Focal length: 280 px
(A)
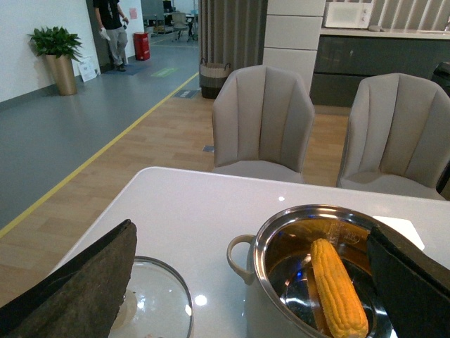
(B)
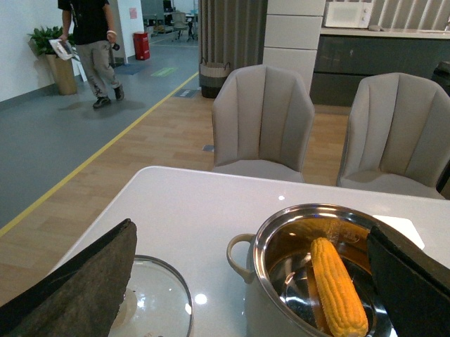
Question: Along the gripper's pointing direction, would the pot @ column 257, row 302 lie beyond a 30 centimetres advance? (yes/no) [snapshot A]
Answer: No

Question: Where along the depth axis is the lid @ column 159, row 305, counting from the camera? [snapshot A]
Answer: Around 46.2 centimetres.

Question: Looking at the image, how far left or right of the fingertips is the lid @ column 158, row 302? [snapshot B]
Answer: About 11.8 centimetres to the left.

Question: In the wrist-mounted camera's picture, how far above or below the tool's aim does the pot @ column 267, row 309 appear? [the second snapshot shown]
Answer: Go 23.7 centimetres down.

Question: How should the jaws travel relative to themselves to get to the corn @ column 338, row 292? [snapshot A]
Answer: Approximately 14.5 centimetres to the right, 25.7 centimetres down and 16.8 centimetres forward.

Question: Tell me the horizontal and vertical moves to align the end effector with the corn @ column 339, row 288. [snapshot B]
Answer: About 14.8 centimetres to the right and 25.6 centimetres down.

